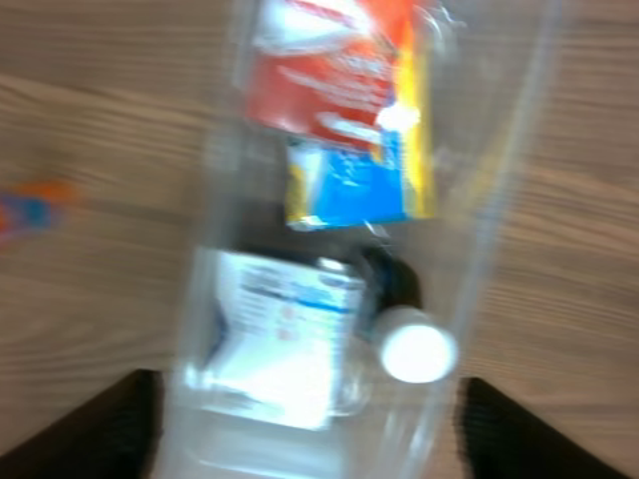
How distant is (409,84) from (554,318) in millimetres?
211

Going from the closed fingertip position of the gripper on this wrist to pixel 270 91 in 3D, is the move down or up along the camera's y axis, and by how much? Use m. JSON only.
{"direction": "up", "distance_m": 0.108}

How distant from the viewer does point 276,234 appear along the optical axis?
0.296 m

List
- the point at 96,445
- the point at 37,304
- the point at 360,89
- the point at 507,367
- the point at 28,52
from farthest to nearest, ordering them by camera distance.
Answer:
the point at 507,367
the point at 37,304
the point at 28,52
the point at 360,89
the point at 96,445

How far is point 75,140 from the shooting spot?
10.76 inches

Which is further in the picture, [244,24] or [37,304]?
[37,304]

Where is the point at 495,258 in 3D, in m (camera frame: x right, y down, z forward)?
(0.124, 0.014, 0.308)

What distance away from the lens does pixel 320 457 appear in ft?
1.120

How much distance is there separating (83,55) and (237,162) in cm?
11.4

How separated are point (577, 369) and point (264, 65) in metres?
0.316

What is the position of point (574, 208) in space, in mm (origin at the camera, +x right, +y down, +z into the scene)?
(176, -22, 302)

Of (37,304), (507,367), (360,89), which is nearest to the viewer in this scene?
(360,89)

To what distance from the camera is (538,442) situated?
6.5 centimetres

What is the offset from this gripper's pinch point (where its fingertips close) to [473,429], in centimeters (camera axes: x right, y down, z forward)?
(3.4, 0.4, -0.8)

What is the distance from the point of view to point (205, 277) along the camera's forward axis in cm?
30.1

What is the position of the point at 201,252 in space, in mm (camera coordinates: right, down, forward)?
(-81, 9, 296)

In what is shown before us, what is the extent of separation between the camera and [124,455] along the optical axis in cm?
7.9

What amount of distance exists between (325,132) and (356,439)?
0.797 feet

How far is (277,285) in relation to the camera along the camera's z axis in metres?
0.261

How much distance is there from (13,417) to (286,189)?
10.72 inches

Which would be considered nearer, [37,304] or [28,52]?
[28,52]

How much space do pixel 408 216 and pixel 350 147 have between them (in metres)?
0.054

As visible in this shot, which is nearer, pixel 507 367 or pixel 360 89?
pixel 360 89

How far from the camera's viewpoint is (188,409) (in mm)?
325

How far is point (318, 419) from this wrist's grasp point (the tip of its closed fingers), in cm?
20.3

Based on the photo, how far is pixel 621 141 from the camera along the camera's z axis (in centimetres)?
29.3

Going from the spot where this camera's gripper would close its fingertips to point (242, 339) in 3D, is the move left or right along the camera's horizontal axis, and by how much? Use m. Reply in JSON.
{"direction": "left", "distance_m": 0.045}
